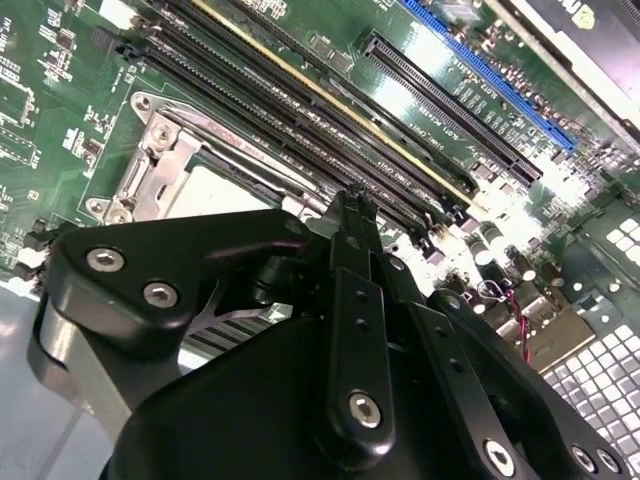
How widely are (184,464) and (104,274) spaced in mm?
36

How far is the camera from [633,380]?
15.5 cm

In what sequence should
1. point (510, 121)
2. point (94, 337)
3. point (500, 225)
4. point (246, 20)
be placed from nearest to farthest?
point (94, 337) < point (246, 20) < point (510, 121) < point (500, 225)

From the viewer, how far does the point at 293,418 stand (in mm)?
66

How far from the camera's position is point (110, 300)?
0.067 metres

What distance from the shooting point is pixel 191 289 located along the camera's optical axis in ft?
0.254

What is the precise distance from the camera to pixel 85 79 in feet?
0.491

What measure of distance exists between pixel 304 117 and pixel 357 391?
114 millimetres

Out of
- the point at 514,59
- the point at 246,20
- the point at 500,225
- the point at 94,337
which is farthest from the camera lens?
the point at 500,225

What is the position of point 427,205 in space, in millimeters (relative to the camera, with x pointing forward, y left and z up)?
(175, -48, 14)

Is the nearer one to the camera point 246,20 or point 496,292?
point 246,20

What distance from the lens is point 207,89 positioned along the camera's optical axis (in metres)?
0.148

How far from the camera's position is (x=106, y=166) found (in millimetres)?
169

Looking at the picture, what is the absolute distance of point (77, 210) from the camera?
18.0 cm

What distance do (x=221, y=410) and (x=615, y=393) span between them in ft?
0.561

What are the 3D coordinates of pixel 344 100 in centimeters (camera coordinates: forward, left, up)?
(15.2, -1.0, 5.2)

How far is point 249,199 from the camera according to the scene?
6.66 inches

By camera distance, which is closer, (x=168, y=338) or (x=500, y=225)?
(x=168, y=338)

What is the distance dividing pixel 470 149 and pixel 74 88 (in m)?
0.160

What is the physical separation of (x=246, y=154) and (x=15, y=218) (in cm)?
11.6

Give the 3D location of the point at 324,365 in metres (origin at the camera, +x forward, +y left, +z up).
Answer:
(0.073, -0.001, -0.024)

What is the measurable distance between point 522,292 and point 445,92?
0.370ft

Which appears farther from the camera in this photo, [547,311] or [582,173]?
[547,311]
